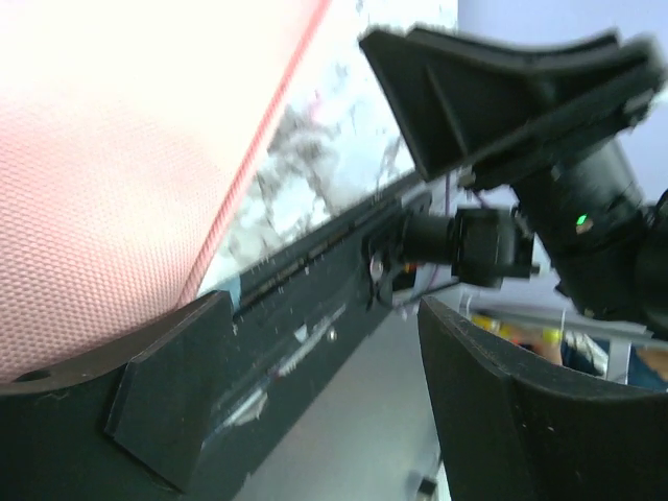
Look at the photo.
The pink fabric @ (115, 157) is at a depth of 0.168 metres.
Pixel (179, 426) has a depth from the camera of 0.106 metres.
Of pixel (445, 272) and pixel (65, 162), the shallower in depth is pixel (65, 162).
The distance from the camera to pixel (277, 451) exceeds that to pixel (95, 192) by 0.172 metres.
